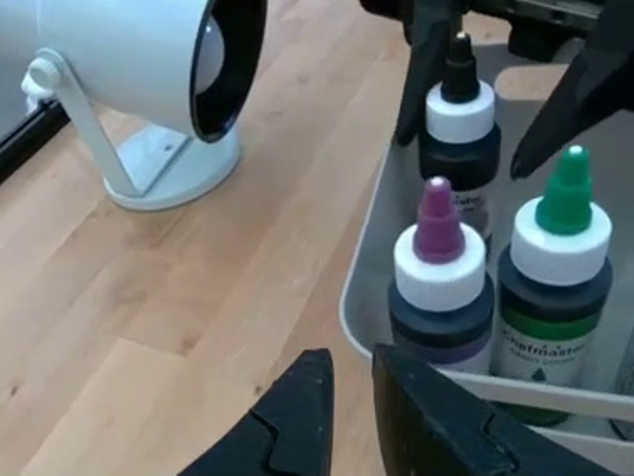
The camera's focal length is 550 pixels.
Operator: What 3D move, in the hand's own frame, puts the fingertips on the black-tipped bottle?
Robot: 5 cm right, 4 cm up, 12 cm forward.
